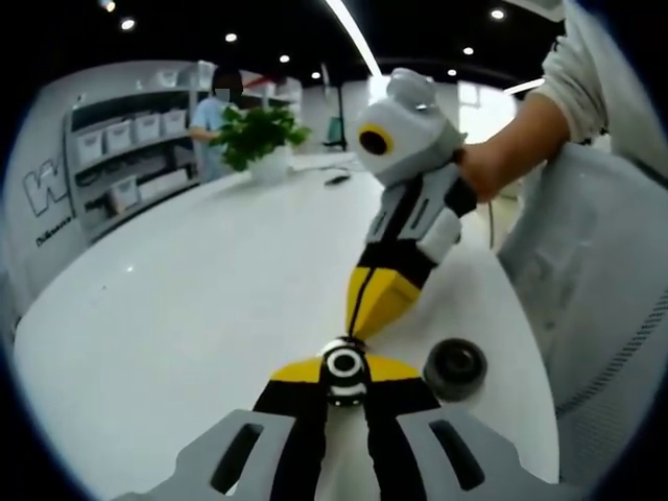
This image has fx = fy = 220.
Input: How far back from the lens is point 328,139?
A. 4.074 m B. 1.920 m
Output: B.
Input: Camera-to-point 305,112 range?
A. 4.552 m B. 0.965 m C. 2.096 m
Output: A.
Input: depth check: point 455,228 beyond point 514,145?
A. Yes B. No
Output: B.
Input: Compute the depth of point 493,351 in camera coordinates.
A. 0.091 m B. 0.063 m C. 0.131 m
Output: C.
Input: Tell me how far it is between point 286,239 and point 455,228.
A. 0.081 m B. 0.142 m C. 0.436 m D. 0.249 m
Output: D.
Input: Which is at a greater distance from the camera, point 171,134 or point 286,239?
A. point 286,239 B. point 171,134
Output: B.
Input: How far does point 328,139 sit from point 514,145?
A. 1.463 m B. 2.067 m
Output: B.
